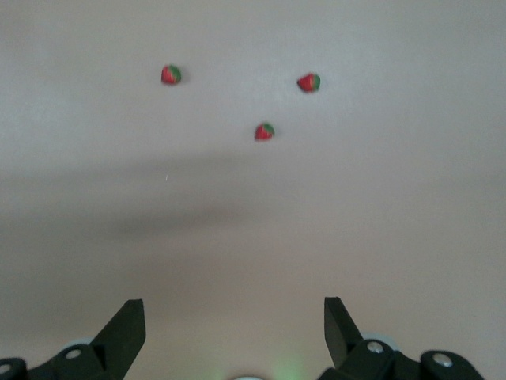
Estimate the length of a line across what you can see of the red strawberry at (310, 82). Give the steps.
Real size ~ 3.6 cm
Endpoints: (301, 88), (319, 78)
Apparent size = sqrt((319 - 301)**2 + (88 - 78)**2) = 21 px
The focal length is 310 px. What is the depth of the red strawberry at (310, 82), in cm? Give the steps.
Depth = focal length * real size / apparent size = 310 * 3.6 / 21 = 53.1 cm
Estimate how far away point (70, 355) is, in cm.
10.2
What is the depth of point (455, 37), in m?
0.532
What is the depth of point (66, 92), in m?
0.551
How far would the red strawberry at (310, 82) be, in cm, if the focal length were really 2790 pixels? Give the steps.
Depth = focal length * real size / apparent size = 2790 * 3.6 / 21 = 478.3 cm
